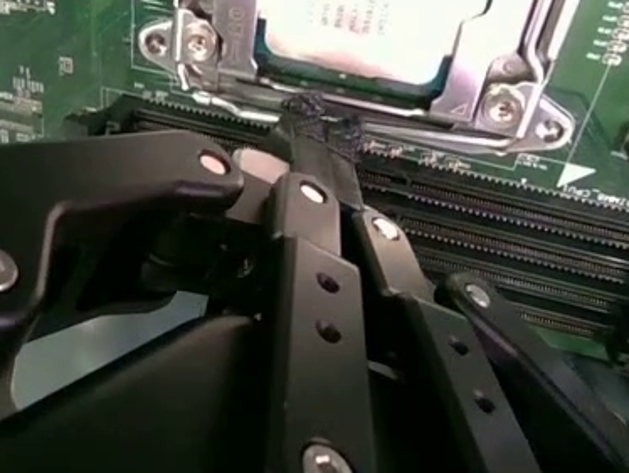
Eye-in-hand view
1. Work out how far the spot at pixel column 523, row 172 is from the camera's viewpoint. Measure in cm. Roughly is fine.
16
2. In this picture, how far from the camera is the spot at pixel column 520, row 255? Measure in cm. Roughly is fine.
17
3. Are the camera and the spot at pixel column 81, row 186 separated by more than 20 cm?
no
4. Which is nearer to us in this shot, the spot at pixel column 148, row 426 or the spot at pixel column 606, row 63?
spot at pixel column 148, row 426
